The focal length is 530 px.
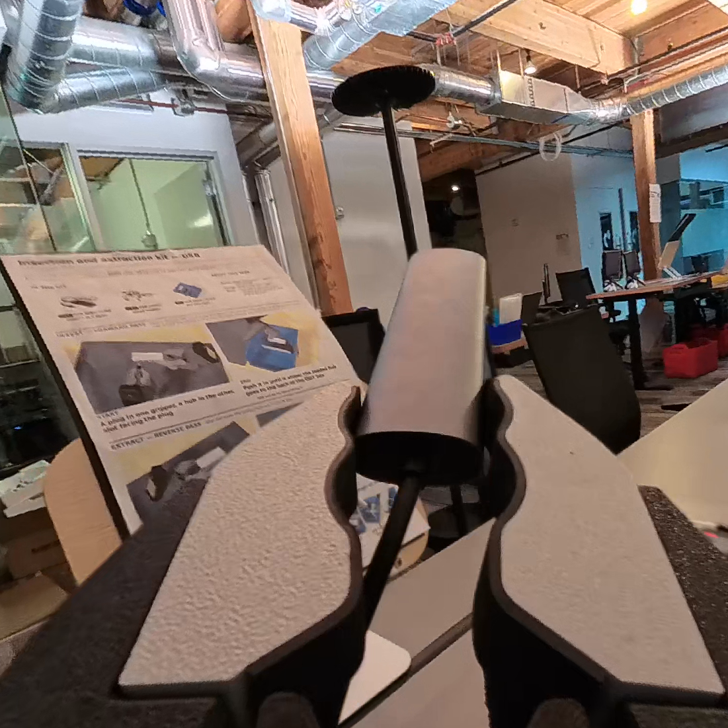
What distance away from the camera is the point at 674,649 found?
59 mm

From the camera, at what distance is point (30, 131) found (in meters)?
3.642

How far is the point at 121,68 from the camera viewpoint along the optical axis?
3455mm

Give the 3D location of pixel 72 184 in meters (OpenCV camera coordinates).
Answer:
(-1.825, -1.105, 3.846)

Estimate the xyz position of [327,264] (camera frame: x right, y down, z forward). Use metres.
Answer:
(-0.187, -0.570, 3.343)

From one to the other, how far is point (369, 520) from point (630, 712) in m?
0.535

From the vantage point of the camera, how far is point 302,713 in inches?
2.22

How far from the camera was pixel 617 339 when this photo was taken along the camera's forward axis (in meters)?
4.617

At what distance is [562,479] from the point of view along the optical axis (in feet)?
0.293

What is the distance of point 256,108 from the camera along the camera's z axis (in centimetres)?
449.4

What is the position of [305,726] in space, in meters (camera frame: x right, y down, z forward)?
(-0.006, 0.040, 0.055)

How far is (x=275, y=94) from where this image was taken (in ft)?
10.651

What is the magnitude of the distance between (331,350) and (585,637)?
0.590m

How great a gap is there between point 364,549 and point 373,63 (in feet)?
16.470

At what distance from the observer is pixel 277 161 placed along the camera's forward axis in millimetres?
5111
